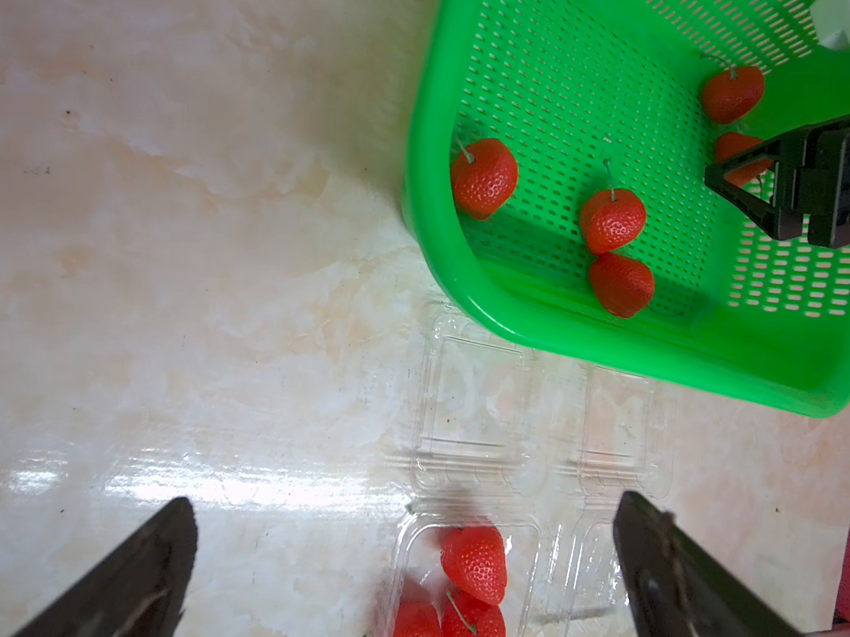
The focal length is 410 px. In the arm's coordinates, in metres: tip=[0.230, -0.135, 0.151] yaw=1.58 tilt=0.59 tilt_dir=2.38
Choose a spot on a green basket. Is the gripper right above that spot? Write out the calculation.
Green basket: pixel (585, 11)
Where the gripper would land: (290, 368)
Offset right in the picture ≈ 0.203 m
Offset up in the picture ≈ 0.213 m
Picture right, in the arm's axes = (cos(yaw), sin(yaw)) = (cos(1.58), sin(1.58)) = (-0.009, 1.000)
Picture up, in the arm's axes = (-sin(yaw), cos(yaw)) = (-1.000, -0.009)
Move = offset right × picture right + offset up × picture up = 0.203 × (-0.009, 1.000) + 0.213 × (-1.000, -0.009) = (-0.215, 0.201) m
Goal = tip + move = (0.230, -0.135) + (-0.215, 0.201) = (0.015, 0.066) m
Distance to move = √((-0.215)² + 0.201²) = 0.294 m
Lined up (within 0.02 m)? 0.294 ≥ 0.02, so no
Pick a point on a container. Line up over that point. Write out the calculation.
Container: pixel (540, 434)
Where the gripper would land: (290, 368)
Offset right in the picture ≈ 0.173 m
Offset up in the picture ≈ -0.065 m
Picture right, in the arm's axes = (cos(yaw), sin(yaw)) = (cos(1.58), sin(1.58)) = (-0.009, 1.000)
Picture up, in the arm's axes = (-sin(yaw), cos(yaw)) = (-1.000, -0.009)
Move = offset right × picture right + offset up × picture up = 0.173 × (-0.009, 1.000) + (-0.065) × (-1.000, -0.009) = (0.063, 0.174) m
Goal = tip + move = (0.230, -0.135) + (0.063, 0.174) = (0.293, 0.039) m
Distance to move = √(0.063² + 0.174²) = 0.185 m
Lined up before the move (within 0.02 m)? 0.185 ≥ 0.02, so no
